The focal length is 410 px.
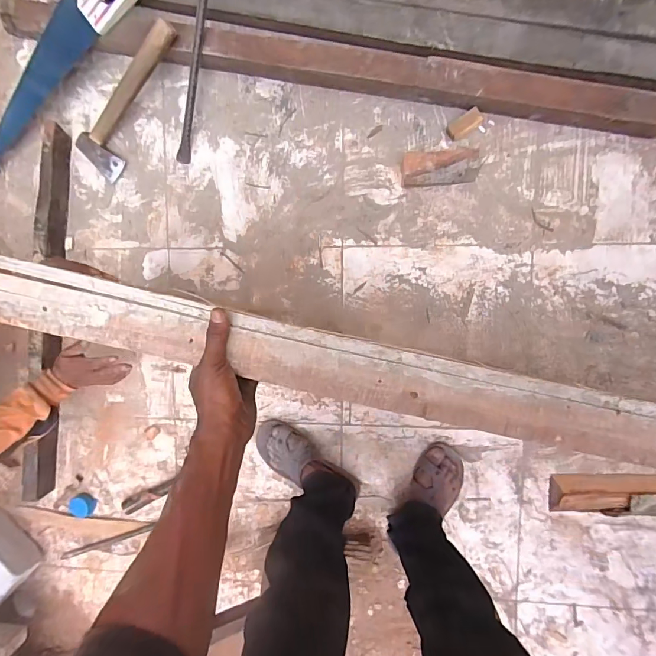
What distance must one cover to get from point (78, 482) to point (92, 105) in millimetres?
880

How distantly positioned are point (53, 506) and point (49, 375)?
42.9cm

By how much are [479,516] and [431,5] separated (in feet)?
3.419

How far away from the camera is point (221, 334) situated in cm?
44.2

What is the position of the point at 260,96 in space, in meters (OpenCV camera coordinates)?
(-0.141, -0.487, 0.872)

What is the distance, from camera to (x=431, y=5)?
2.553 feet

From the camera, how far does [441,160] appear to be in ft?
2.675

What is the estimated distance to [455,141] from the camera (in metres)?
0.845

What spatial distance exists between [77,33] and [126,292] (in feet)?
2.419

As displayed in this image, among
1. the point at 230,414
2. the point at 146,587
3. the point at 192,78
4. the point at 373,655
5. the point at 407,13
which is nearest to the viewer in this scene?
the point at 146,587

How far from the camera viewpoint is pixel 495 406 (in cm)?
44.0

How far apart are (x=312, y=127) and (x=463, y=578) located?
2.907 ft

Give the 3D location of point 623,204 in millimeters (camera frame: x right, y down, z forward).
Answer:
(587, -245, 824)

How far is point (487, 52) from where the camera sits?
77.1 centimetres

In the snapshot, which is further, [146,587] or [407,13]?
[407,13]

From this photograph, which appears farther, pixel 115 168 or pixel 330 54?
pixel 115 168

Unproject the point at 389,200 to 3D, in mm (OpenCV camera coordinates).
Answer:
(130, -269, 873)

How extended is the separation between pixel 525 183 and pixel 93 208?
940 millimetres

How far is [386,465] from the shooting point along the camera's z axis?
917mm

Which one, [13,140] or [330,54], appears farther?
[13,140]

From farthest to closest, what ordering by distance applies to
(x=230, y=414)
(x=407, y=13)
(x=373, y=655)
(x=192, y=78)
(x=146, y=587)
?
(x=373, y=655) → (x=192, y=78) → (x=407, y=13) → (x=230, y=414) → (x=146, y=587)

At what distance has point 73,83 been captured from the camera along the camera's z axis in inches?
35.24

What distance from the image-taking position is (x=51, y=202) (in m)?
0.903
